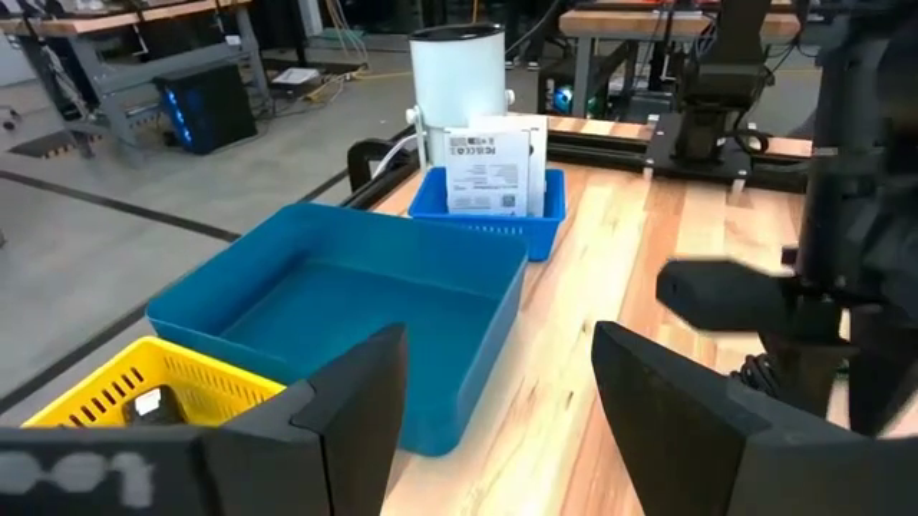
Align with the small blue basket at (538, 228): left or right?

right

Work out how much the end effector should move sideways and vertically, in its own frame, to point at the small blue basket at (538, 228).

6.2cm right, 6.6cm down

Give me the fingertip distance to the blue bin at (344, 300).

approx. 35.3cm

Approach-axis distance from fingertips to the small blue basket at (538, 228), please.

approx. 33.4cm

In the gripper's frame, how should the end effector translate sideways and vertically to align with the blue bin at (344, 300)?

12.2cm left, 12.9cm down

